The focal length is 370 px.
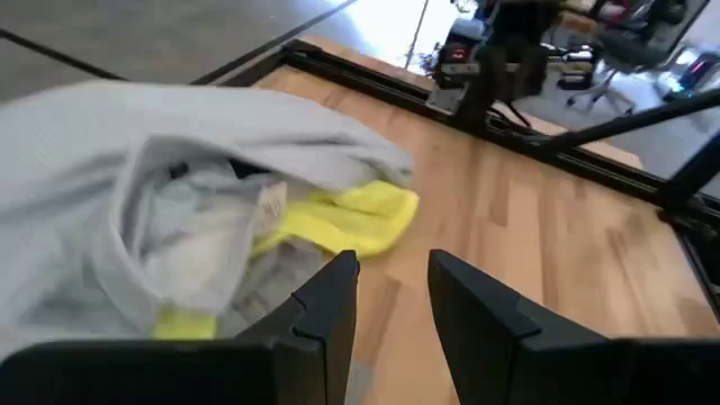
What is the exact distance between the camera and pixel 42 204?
0.863ft

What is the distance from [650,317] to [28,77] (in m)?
2.496

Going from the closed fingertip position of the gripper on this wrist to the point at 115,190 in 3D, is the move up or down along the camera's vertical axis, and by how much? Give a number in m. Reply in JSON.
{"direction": "up", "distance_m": 0.030}

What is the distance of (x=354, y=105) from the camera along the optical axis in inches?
25.24

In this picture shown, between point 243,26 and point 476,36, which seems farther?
point 243,26

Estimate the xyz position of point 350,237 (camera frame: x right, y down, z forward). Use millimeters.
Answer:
(-14, 35, 400)

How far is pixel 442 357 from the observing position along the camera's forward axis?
0.333 metres

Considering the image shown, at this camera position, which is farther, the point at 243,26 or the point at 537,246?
the point at 243,26

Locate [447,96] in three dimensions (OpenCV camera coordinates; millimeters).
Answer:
(151, -196, 653)

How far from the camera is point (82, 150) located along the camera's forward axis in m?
0.294

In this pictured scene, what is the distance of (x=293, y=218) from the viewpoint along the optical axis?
0.372 m

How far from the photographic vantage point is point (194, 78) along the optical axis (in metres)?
2.069

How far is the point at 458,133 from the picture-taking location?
0.654m

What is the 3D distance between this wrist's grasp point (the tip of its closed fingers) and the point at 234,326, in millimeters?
221

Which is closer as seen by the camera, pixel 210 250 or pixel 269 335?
pixel 269 335

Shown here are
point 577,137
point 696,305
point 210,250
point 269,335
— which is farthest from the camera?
point 577,137

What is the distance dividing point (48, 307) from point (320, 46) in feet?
2.293

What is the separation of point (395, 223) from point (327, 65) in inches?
17.16

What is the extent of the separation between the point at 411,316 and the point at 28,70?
93.21 inches

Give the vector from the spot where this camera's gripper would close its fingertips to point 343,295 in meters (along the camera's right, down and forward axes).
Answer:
(-0.014, -0.001, -0.034)

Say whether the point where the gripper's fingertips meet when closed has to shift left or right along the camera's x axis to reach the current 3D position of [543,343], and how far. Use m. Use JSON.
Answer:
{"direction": "right", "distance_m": 0.018}

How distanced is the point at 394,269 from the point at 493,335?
0.334 m

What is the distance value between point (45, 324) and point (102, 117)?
196 mm

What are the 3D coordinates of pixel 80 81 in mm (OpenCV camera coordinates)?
(-1430, -629, 1825)

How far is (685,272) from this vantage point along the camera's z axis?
506mm

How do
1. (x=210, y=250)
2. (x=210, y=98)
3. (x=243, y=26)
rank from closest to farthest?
(x=210, y=250) < (x=210, y=98) < (x=243, y=26)

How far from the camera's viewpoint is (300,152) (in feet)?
1.262
